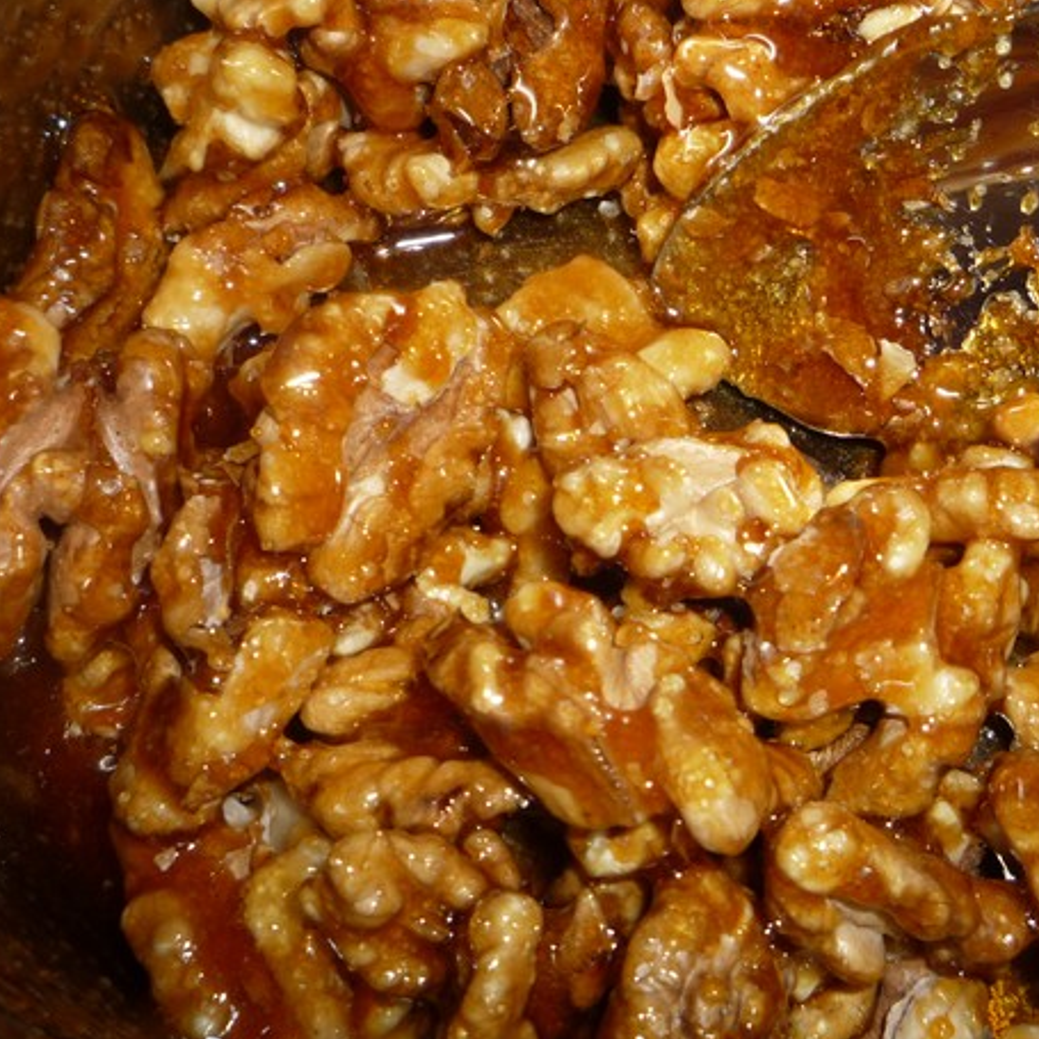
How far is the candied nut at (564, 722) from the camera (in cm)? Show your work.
Opposite edges: (577, 590), (578, 830)
Physical span ≈ 2.3 cm
Span in pixels = √((578 - 577)² + (830 - 590)²) = 240 px
Focal length ≈ 1580 px
Distance = focal length · physical span / span in pixels = 1580 · 2.3 / 240 = 15.1 cm
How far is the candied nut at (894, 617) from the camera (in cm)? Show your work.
Opposite edges: (748, 601), (1019, 601)
Physical span ≈ 2.9 cm
Span in pixels = 1019 - 748 = 271 px
Distance = focal length · physical span / span in pixels = 1580 · 2.9 / 271 = 16.9 cm
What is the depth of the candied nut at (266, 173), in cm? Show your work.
Opposite edges: (168, 234), (339, 98)
Physical span ≈ 2.6 cm
Span in pixels = √((339 - 168)² + (234 - 98)²) = 218 px
Distance = focal length · physical span / span in pixels = 1580 · 2.6 / 218 = 18.8 cm
